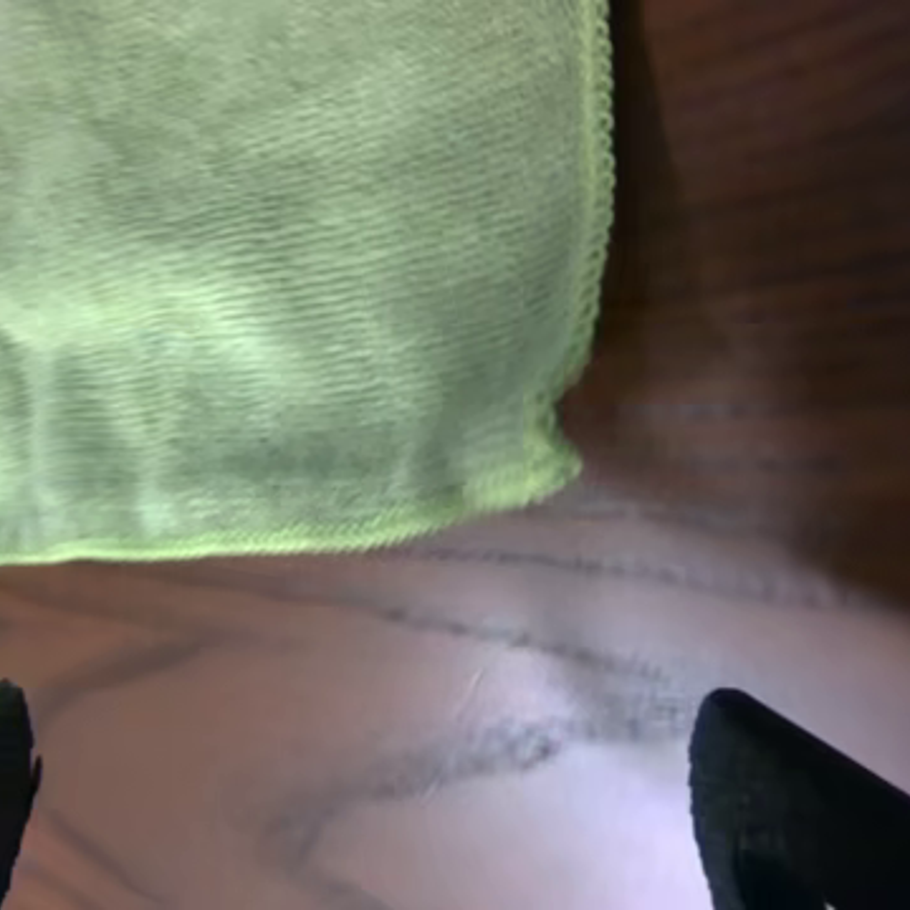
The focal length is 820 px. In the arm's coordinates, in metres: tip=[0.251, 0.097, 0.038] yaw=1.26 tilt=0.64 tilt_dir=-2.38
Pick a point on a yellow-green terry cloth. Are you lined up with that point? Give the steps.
Yellow-green terry cloth: pixel (178, 241)
Spot straight below the gripper: (526, 623)
Gap right in the picture ≈ -0.073 m
Gap up in the picture ≈ 0.066 m
Picture right, in the arm's axes = (cos(yaw), sin(yaw)) = (cos(1.26), sin(1.26)) = (0.306, 0.952)
Picture up, in the arm's axes = (-sin(yaw), cos(yaw)) = (-0.952, 0.306)
Move = gap right × picture right + gap up × picture up = -0.073 × (0.306, 0.952) + 0.066 × (-0.952, 0.306) = (-0.085, -0.049) m
Target = tip + move = (0.251, 0.097) + (-0.085, -0.049) = (0.166, 0.048) m
Distance to move = √((-0.085)² + (-0.049)²) = 0.098 m
Lined up (within 0.02 m)? 0.098 ≥ 0.02, so no
